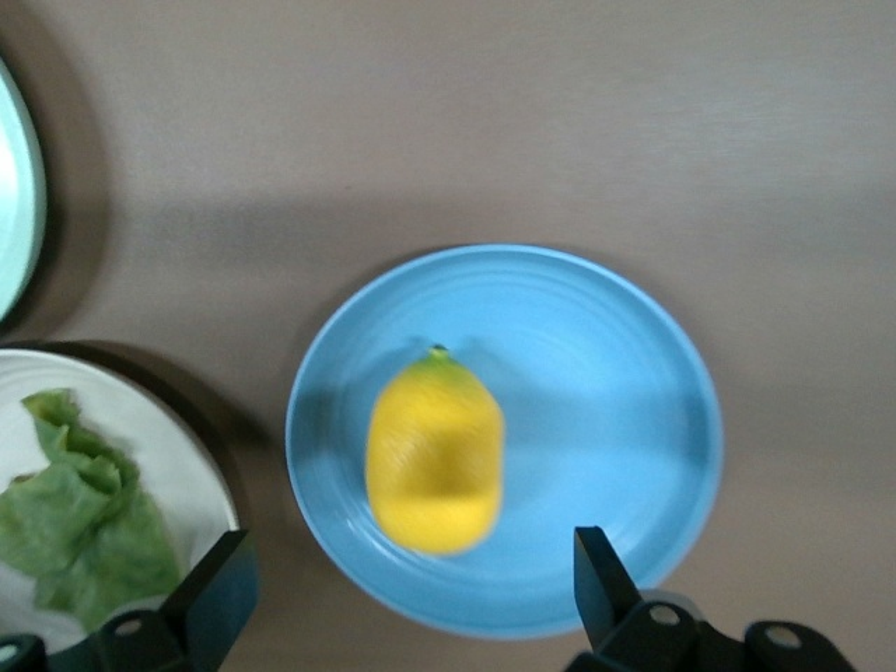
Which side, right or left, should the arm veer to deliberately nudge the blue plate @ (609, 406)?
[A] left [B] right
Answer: [B] right
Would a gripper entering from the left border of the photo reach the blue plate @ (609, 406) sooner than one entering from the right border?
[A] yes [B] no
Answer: [B] no
